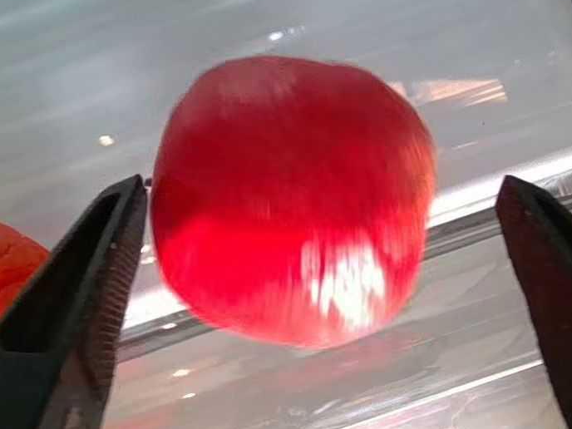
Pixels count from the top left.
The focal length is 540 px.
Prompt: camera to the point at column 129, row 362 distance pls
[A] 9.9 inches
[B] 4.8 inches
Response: [A]

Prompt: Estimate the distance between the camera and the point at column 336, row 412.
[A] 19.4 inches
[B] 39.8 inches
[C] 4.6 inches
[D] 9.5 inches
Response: [D]

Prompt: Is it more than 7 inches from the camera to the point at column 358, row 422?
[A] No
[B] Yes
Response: [B]

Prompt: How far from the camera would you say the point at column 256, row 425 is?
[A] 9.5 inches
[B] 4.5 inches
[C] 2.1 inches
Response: [A]

